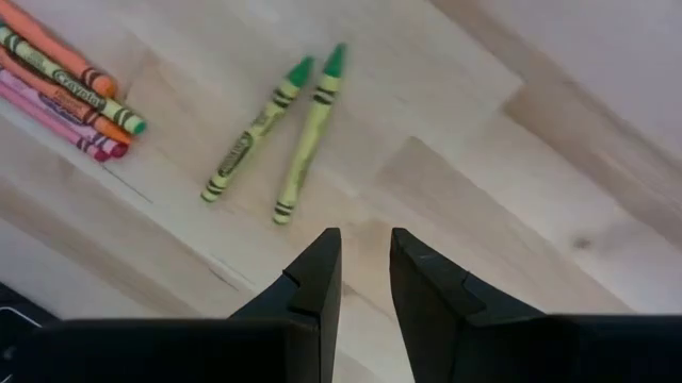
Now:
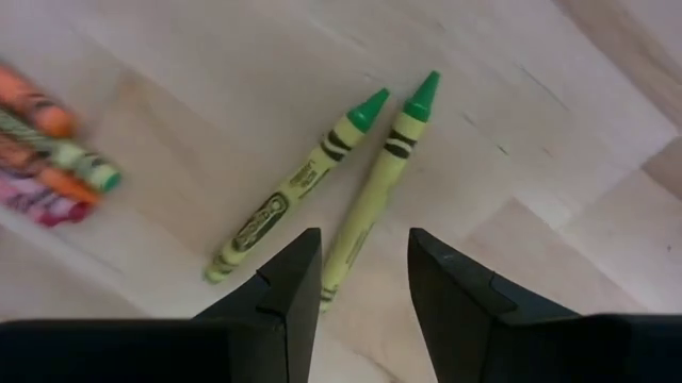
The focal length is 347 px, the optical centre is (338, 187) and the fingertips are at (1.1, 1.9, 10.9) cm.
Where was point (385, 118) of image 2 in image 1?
[312, 76]
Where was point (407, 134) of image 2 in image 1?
[328, 87]
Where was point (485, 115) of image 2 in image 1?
[382, 72]
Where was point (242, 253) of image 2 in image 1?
[225, 178]
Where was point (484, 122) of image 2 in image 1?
[382, 77]
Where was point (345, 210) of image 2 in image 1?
[292, 142]
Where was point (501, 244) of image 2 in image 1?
[408, 172]
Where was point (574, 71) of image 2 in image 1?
[442, 40]
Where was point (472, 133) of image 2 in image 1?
[375, 85]
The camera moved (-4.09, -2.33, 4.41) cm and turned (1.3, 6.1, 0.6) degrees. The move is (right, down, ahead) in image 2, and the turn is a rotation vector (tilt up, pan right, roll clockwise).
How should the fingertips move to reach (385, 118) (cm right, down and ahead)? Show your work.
Same point in image 1: (312, 76)
Lens distortion: small
With the camera's turn undone = (312, 76) rotated by (-1.3, -6.1, -0.6) degrees = (274, 84)
Disparity in x = 274 − 385 = -111 px
Pixels from centre = 274 − 338 = -64 px
Depth = (focal length × move right − pixels from centre × move ahead) ÷ disparity = (347 × (-4.09) − (-64) × 4.41) ÷ (-111) = (-1419.23 − (-282.24)) ÷ (-111) = -1136.99 ÷ (-111) = 10.2 cm
Right of the camera = (x − centre x) × depth ÷ focal length = (385 − 338) × 10.2 ÷ 347 = 1.4 cm
Down from the camera = (y − centre y) × depth ÷ focal length = (118 − 187) × 10.2 ÷ 347 = -2.0 cm
From the fingertips = (right, down, depth) − fingertips = (1.4, -2.0, 10.2) − (1.1, 1.9, 10.9) = (0.3, -3.9, -0.7) cm
Between the fingers? no
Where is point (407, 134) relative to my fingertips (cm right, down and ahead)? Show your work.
Same point in image 1: (328, 87)
Lens distortion: small
With the camera's turn undone = (328, 87) rotated by (-1.3, -6.1, -0.6) degrees = (290, 95)
Disparity in x = 290 − 407 = -117 px
Pixels from centre = 290 − 338 = -48 px
Depth = (focal length × move right − pixels from centre × move ahead) ÷ disparity = (347 × (-4.09) − (-48) × 4.41) ÷ (-117) = (-1419.23 − (-211.68)) ÷ (-117) = -1207.55 ÷ (-117) = 10.3 cm
Right of the camera = (x − centre x) × depth ÷ focal length = (407 − 338) × 10.3 ÷ 347 = 2.0 cm
Down from the camera = (y − centre y) × depth ÷ focal length = (134 − 187) × 10.3 ÷ 347 = -1.6 cm
From the fingertips = (right, down, depth) − fingertips = (2.0, -1.6, 10.3) − (1.1, 1.9, 10.9) = (0.9, -3.5, -0.6) cm
Between the fingers? no
